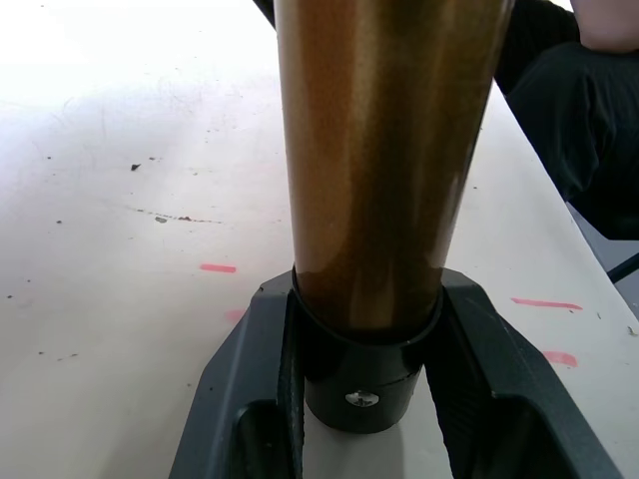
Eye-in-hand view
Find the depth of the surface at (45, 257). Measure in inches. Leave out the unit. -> 4.7
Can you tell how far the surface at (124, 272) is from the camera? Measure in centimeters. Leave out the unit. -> 11.8
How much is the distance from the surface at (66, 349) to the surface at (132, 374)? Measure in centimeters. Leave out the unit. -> 1.9
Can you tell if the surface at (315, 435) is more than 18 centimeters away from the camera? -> No
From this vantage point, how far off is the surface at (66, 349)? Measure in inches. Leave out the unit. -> 3.9
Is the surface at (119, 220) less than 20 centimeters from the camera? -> Yes
